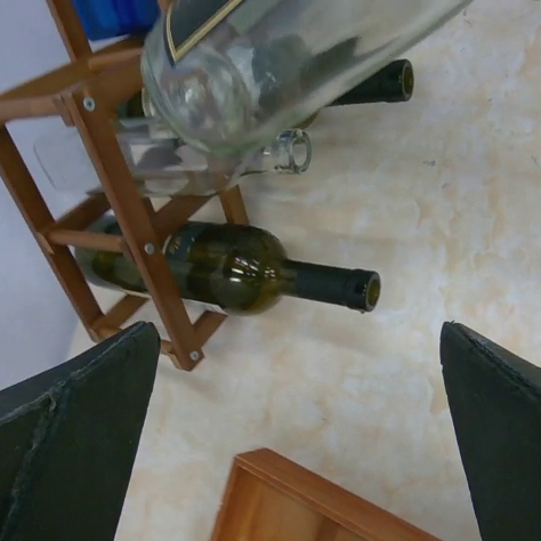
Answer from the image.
> Would a small move of the gripper to the camera's left take it farther from the wine bottle at column 233, row 271?
no
> To place a caption next to the wine bottle at column 233, row 271 outside the gap between the wine bottle at column 233, row 271 and the gripper, should it sit to the left or right of the wine bottle at column 233, row 271?
left
